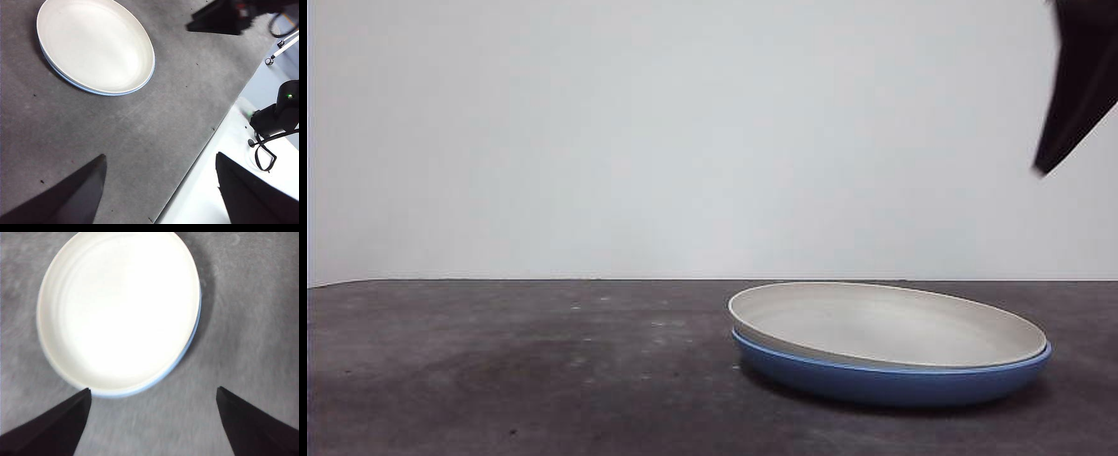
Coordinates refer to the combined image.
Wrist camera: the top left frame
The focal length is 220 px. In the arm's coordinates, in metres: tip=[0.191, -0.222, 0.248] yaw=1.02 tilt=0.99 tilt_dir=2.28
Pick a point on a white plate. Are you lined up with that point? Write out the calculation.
White plate: pixel (94, 41)
Where the gripper would land if lowered vertically: (90, 212)
Offset right in the picture ~ -0.042 m
Offset up in the picture ~ 0.279 m
Picture right, in the arm's axes = (cos(yaw), sin(yaw)) = (cos(1.02), sin(1.02)) = (0.523, 0.852)
Picture up, in the arm's axes = (-sin(yaw), cos(yaw)) = (-0.852, 0.523)
Move = offset right * picture right + offset up * picture up = -0.042 * (0.523, 0.852) + 0.279 * (-0.852, 0.523) = (-0.260, 0.110) m
Target = tip + move = (0.191, -0.222) + (-0.260, 0.110) = (-0.069, -0.112) m
Distance to move = sqrt((-0.260)**2 + 0.110**2) = 0.282 m
Lined up (within 0.02 m)? 0.282 >= 0.02, so no
